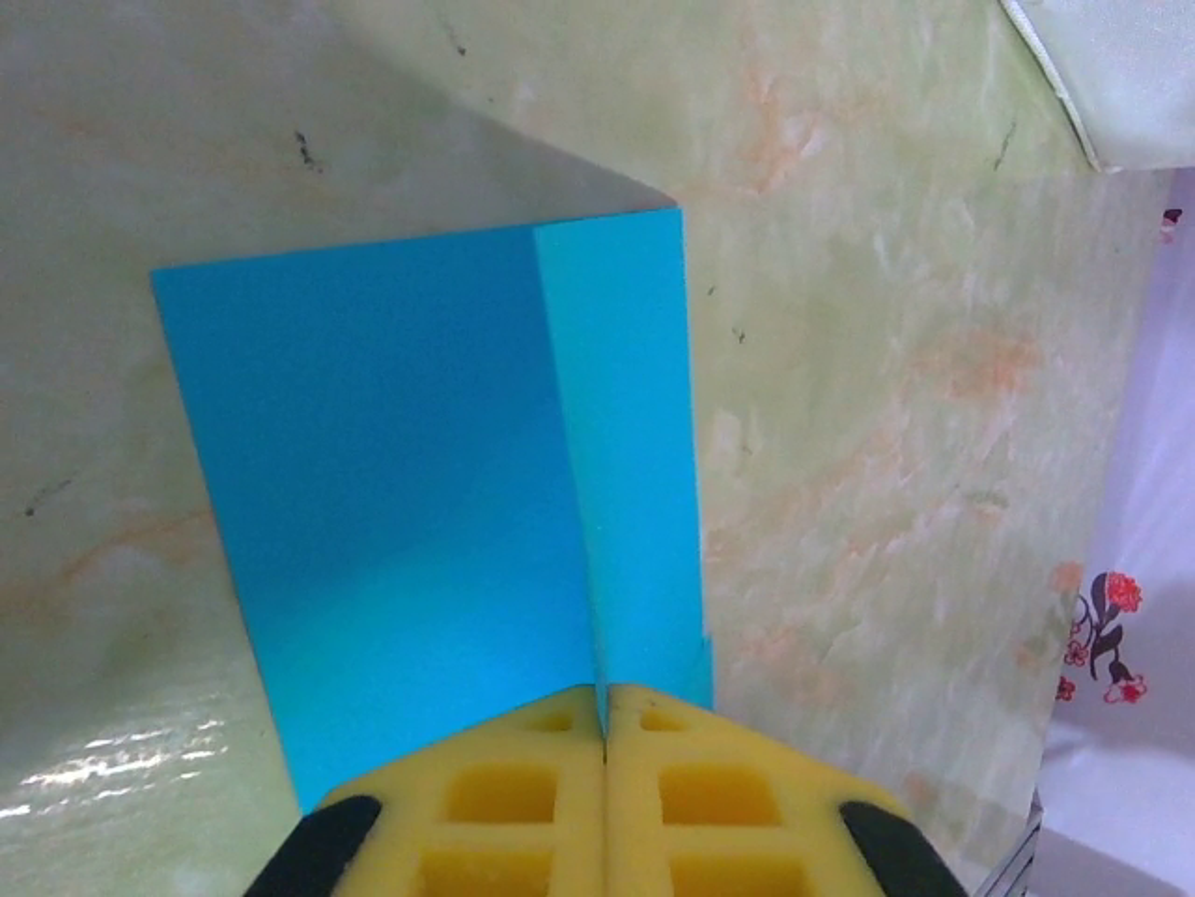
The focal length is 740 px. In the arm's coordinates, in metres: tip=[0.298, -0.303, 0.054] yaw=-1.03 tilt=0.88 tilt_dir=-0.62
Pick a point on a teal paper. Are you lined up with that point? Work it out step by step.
Teal paper: pixel (441, 428)
Going straight down, the gripper lands at: (484, 620)
Gap right in the picture: about -0.005 m
Gap up in the picture: about 0.030 m
Picture right, in the arm's axes = (cos(yaw), sin(yaw)) = (cos(-1.03), sin(-1.03)) = (0.515, -0.857)
Picture up, in the arm's axes = (-sin(yaw), cos(yaw)) = (0.857, 0.515)
Move = gap right * picture right + gap up * picture up = -0.005 * (0.515, -0.857) + 0.030 * (0.857, 0.515) = (0.023, 0.020) m
New position = tip + move = (0.298, -0.303) + (0.023, 0.020) = (0.321, -0.283) m
Length of the move = sqrt(0.023^2 + 0.020^2) = 0.030 m
Lined up (within 0.02 m)? 0.030 >= 0.02, so no
